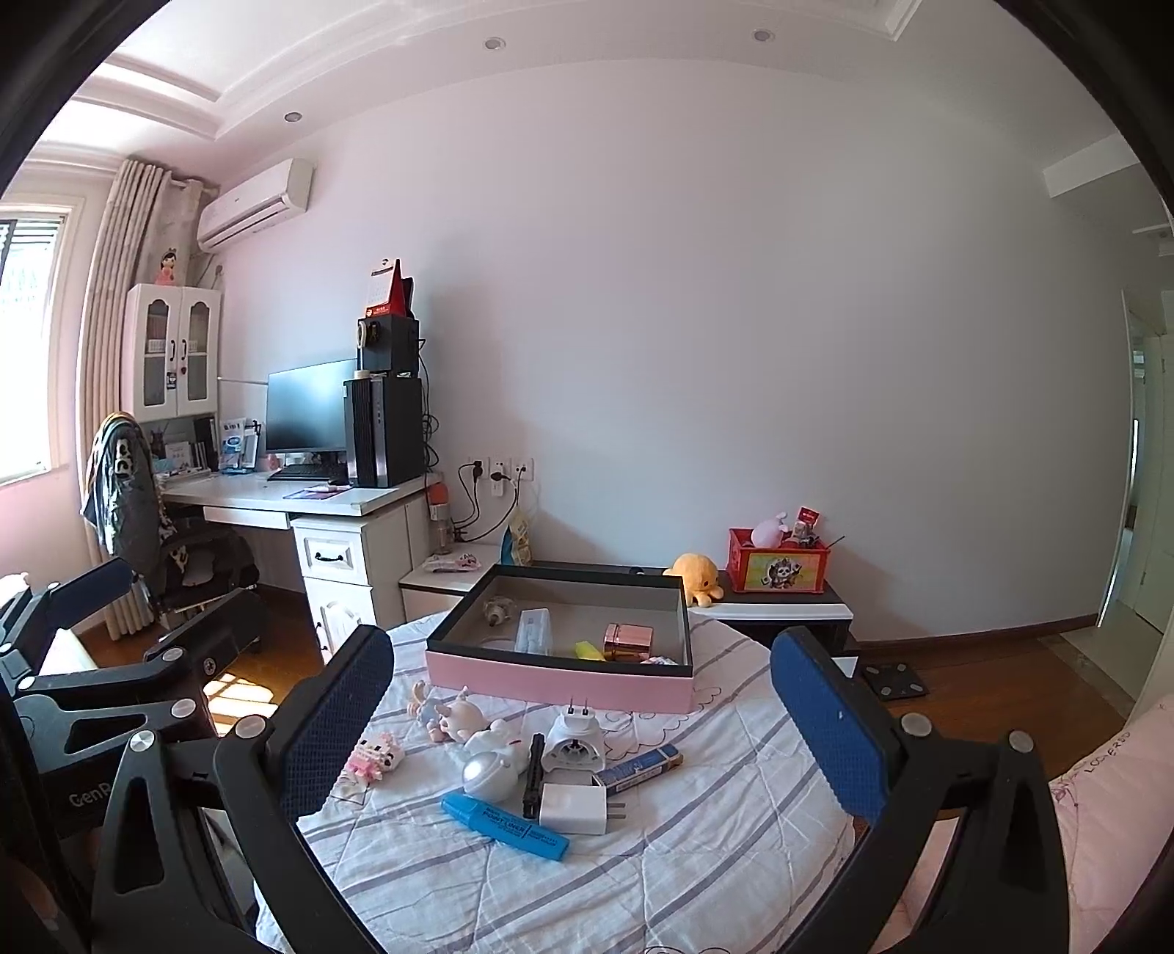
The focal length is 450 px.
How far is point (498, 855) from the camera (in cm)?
25.0
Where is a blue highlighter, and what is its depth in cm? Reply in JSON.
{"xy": [505, 826], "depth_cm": 26.6}
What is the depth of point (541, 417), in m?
1.623
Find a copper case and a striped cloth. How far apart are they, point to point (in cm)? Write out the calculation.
Copper case: at (629, 641), depth ~ 49.0 cm
Striped cloth: at (705, 830), depth ~ 26.8 cm
Gap in the image plane ~ 10.2 cm
Depth gap = 49.0 - 26.8 = 22.2 cm
Total distance = sqrt(gap in the image plane**2 + depth gap**2) = sqrt(10.2**2 + 22.2**2) = 24.4 cm
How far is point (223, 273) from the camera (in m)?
1.739
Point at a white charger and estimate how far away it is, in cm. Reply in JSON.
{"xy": [577, 808], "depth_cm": 28.2}
